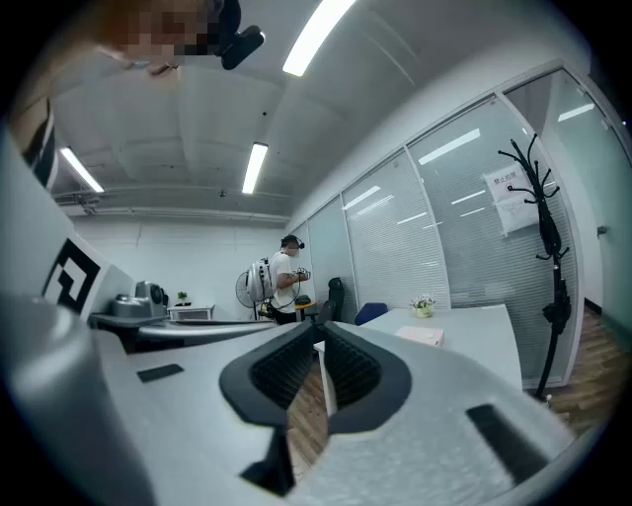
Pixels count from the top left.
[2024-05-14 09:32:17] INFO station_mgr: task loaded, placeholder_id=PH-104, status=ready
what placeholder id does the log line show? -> the placeholder id in the log is PH-104.
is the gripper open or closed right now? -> slightly open
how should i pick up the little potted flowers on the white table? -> grip the pot gently around its sides and keep it level so you don't crush the flowers.
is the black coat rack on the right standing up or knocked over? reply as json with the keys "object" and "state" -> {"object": "coat rack", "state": "upright"}
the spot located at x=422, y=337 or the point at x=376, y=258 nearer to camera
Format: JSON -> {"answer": "spot located at x=422, y=337"}
